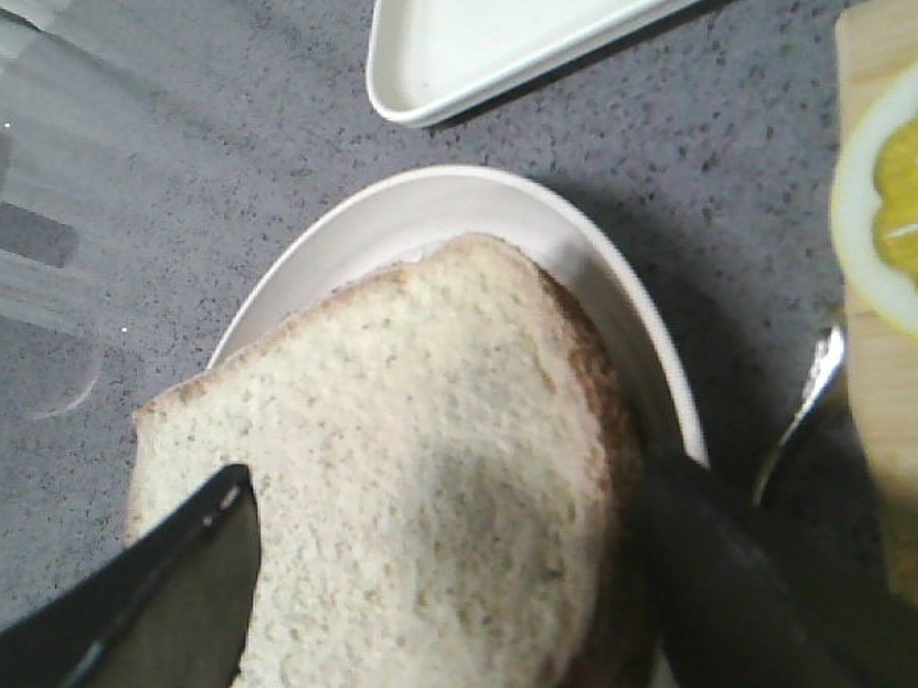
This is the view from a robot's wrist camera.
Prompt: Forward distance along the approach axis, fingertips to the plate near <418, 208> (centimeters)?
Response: 11.0

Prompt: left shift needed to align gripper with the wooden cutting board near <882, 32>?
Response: no

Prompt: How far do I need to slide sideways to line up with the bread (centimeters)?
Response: 0.5 left

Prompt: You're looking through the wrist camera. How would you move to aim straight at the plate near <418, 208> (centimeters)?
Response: 1.0 left, 2.2 up

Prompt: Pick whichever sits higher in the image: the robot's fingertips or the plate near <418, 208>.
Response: the plate near <418, 208>

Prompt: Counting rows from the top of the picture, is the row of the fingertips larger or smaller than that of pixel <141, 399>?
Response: larger

